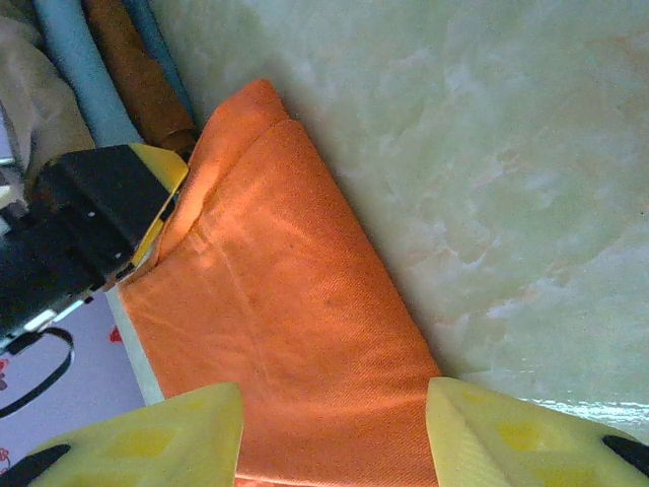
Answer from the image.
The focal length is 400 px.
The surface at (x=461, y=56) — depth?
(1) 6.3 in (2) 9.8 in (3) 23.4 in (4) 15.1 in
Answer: (1) 6.3 in
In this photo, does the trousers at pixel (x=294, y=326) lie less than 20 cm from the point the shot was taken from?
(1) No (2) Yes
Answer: (1) No
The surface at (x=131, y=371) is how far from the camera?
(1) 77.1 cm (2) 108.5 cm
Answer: (1) 77.1 cm
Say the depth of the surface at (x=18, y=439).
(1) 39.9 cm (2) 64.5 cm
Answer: (2) 64.5 cm
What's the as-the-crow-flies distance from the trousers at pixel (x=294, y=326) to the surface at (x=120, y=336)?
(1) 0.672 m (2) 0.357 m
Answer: (1) 0.672 m
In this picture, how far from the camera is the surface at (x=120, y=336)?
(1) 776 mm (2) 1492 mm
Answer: (1) 776 mm
